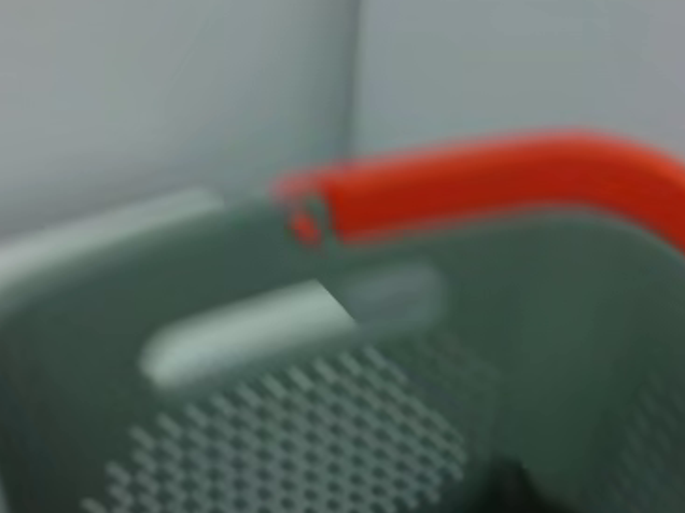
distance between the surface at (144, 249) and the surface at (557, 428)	212 mm
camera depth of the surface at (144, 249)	344 mm
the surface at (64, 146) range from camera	645 mm
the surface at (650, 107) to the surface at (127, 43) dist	287 mm
